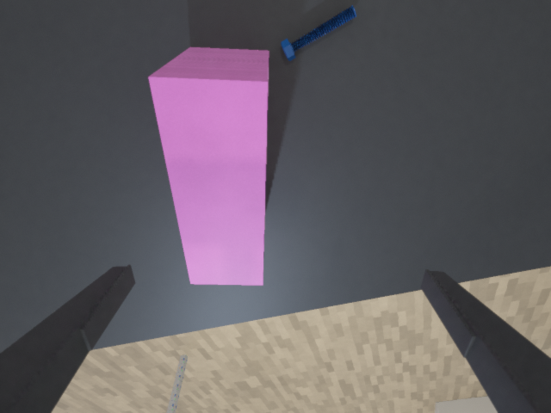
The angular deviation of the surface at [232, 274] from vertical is 90°.
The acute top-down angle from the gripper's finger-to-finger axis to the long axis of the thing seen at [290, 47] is 28°.
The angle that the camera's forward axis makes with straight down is 37°.
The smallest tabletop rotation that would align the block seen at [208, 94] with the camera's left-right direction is 88°.
